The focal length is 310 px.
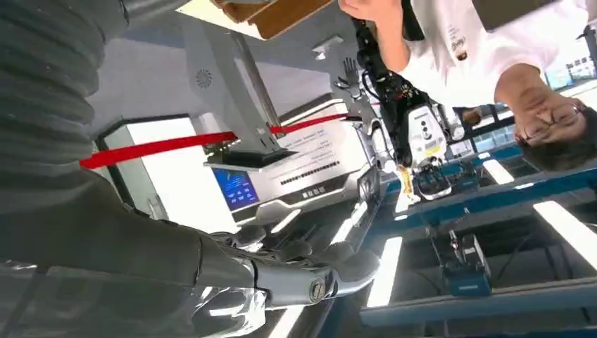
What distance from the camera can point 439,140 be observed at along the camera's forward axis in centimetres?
203.0
